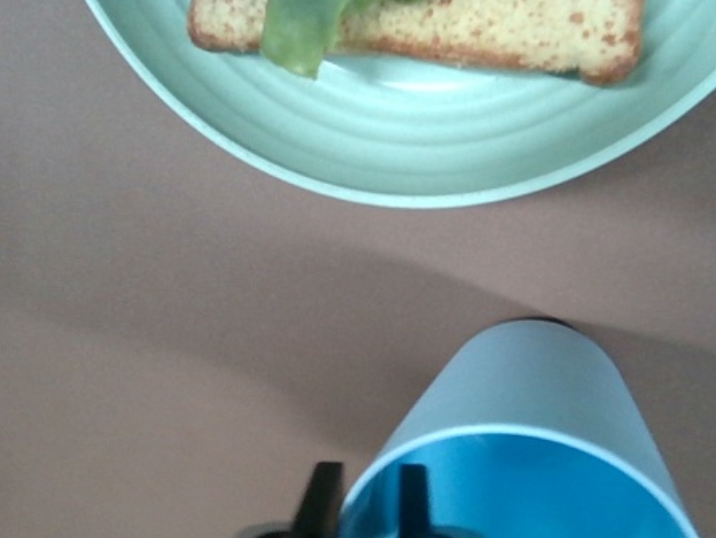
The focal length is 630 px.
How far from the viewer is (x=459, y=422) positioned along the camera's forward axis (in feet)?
0.39

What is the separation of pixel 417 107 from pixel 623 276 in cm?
7.7

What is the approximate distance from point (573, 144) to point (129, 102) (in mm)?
141

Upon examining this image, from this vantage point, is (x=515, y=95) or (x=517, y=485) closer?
(x=515, y=95)

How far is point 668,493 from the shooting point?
10.9cm

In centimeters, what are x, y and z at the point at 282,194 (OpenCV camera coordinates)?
(-2.4, -2.4, 20.3)

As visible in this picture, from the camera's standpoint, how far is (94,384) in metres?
0.25

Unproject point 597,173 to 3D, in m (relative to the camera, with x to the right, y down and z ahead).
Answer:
(0.068, -0.027, 0.172)

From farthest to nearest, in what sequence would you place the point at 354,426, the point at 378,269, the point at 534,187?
the point at 354,426 → the point at 378,269 → the point at 534,187

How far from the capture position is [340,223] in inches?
7.85

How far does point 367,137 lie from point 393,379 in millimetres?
82

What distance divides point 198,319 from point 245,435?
4.8cm

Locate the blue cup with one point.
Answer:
(531, 411)

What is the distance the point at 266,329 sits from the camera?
0.22 m

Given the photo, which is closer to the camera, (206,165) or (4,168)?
(206,165)

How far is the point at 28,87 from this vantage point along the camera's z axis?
21.8 cm

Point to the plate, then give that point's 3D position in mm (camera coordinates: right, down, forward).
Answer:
(420,160), at (17, -30, 172)

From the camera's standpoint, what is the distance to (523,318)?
19.1cm

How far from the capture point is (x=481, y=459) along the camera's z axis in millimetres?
202
